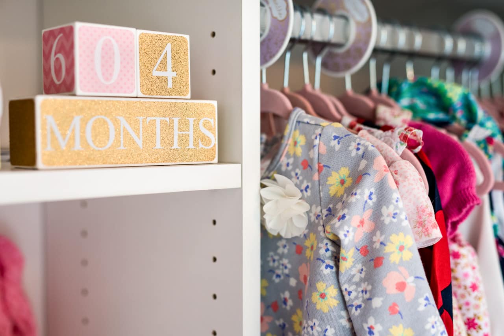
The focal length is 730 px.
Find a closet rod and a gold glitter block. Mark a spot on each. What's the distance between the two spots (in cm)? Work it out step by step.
Closet rod: at (391, 38), depth ≈ 74.4 cm
Gold glitter block: at (110, 131), depth ≈ 46.4 cm
Difference in the image plane ≈ 25.6 cm
Depth difference = 74.4 − 46.4 = 28.0 cm
Straight-line distance = √(difference in the image plane² + depth difference²) = √(25.6² + 28.0²) = 37.9 cm
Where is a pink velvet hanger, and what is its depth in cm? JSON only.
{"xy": [313, 93], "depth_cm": 66.4}
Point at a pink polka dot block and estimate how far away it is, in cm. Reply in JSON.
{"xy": [89, 60], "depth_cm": 46.0}
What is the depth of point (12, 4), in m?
0.632
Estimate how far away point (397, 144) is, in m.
0.561
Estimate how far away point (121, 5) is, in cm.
57.4
